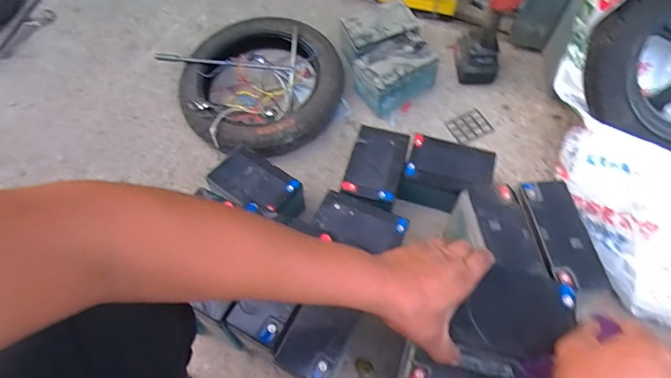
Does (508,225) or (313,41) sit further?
(313,41)

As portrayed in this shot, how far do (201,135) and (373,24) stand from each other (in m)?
0.440

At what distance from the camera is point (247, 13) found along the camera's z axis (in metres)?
1.054

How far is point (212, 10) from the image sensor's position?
103.3 cm

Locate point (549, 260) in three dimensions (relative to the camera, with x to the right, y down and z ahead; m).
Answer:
(0.294, 0.098, 0.582)

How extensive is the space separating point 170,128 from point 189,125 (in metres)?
0.059

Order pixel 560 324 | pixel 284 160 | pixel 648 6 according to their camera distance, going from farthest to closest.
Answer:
pixel 284 160 → pixel 648 6 → pixel 560 324

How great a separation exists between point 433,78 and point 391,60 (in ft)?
0.374

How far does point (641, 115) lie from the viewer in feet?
2.169

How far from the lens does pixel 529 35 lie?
961mm

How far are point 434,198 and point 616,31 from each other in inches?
15.56

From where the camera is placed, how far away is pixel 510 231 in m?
0.606

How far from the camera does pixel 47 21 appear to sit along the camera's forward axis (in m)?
1.051

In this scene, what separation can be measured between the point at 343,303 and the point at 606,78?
0.561m

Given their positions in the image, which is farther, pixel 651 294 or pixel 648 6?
pixel 651 294

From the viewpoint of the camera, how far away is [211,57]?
0.925 meters

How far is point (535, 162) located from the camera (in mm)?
867

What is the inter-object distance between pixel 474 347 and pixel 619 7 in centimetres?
52.3

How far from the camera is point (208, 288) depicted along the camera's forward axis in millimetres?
308

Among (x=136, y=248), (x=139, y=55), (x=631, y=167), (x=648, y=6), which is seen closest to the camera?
(x=136, y=248)

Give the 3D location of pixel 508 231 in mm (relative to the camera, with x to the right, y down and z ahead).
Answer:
(249, 61, 607)

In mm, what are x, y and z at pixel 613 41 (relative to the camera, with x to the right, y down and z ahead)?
(406, -216, 617)

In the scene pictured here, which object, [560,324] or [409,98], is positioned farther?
[409,98]
